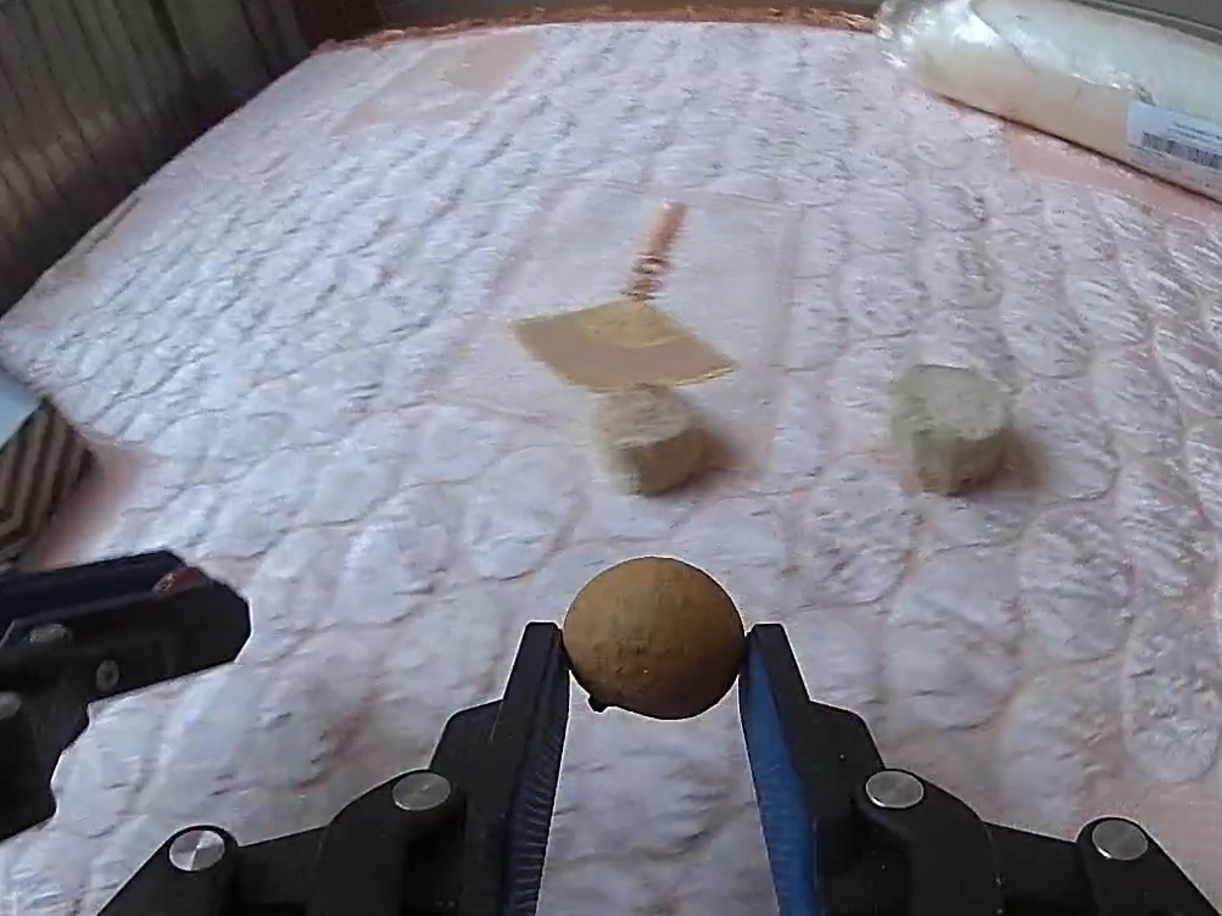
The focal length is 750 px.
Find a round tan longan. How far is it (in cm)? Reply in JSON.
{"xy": [653, 637], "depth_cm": 11.1}
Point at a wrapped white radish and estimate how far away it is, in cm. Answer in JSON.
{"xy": [1181, 116], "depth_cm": 22.7}
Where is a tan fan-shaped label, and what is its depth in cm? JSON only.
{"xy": [620, 344], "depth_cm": 23.7}
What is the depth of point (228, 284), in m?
0.30
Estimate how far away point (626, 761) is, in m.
0.15
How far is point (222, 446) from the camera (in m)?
0.23
